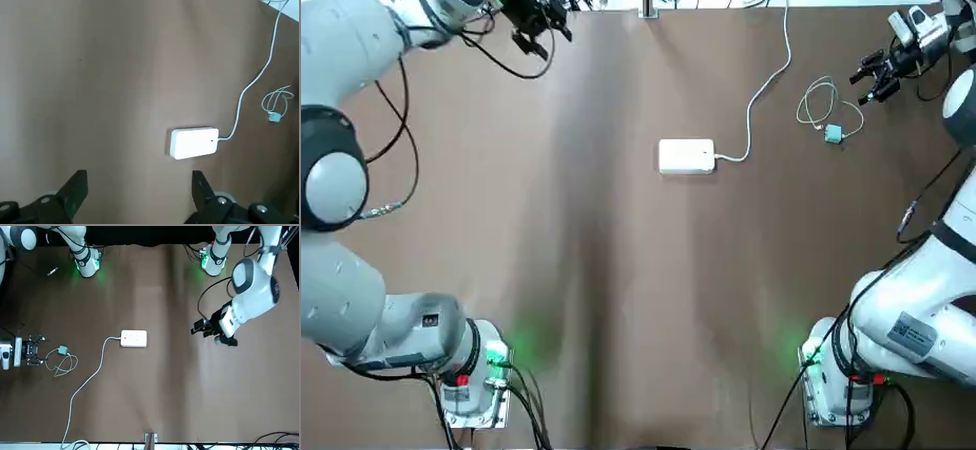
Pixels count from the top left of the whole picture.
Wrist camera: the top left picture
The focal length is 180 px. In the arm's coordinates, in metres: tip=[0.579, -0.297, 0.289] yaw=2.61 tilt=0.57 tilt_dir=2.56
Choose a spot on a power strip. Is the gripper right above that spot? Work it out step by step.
Power strip: pixel (194, 142)
Where the gripper would land: (77, 120)
Error right in the picture ≈ 0.332 m
Error up in the picture ≈ -0.099 m
Picture right, in the arm's axes = (cos(yaw), sin(yaw)) = (cos(2.61), sin(2.61)) = (-0.862, 0.507)
Picture up, in the arm's axes = (-sin(yaw), cos(yaw)) = (-0.507, -0.862)
Move = error right × picture right + error up × picture up = 0.332 × (-0.862, 0.507) + (-0.099) × (-0.507, -0.862) = (-0.236, 0.254) m
Target = tip + move = (0.579, -0.297) + (-0.236, 0.254) = (0.343, -0.043) m
Length of the move = √((-0.236)² + 0.254²) = 0.347 m
Lined up (within 0.02 m)? 0.347 ≥ 0.02, so no
